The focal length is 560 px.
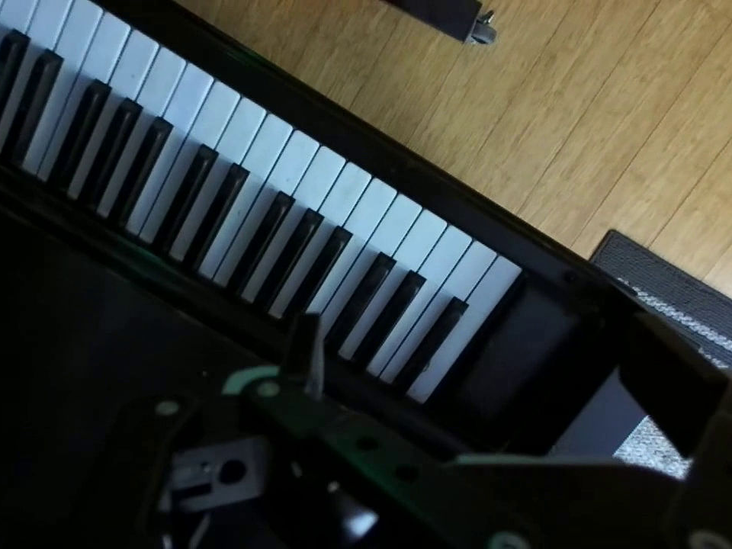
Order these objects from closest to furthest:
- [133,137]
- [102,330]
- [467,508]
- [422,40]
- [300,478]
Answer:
[467,508] < [300,478] < [102,330] < [133,137] < [422,40]

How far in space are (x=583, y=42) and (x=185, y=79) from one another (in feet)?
3.032

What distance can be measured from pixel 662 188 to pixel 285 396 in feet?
4.050

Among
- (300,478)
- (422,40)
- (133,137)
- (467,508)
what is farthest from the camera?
(422,40)

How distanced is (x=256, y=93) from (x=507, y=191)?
0.858m

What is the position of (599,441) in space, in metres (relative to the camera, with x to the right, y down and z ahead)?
(0.173, 0.123, 0.414)

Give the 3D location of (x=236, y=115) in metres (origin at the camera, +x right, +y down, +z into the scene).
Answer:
(-0.101, -0.124, 0.436)

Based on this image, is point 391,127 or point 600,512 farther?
point 391,127

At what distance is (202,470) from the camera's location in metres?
0.110

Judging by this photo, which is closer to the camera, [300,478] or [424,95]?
[300,478]

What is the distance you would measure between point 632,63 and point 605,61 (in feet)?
0.171

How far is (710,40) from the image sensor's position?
1067mm

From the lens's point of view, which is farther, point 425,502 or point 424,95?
point 424,95

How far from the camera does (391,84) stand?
1169 millimetres

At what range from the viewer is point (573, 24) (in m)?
1.091

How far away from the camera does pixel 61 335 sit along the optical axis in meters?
0.397

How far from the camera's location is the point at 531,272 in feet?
1.489

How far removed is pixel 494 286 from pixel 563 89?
829 mm

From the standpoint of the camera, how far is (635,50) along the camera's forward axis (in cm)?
108.9

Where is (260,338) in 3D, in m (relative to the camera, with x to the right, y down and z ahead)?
(-0.085, 0.051, 0.449)

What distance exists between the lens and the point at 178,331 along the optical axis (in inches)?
15.57

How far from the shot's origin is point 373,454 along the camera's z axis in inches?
3.49

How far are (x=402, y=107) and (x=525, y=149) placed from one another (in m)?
0.273
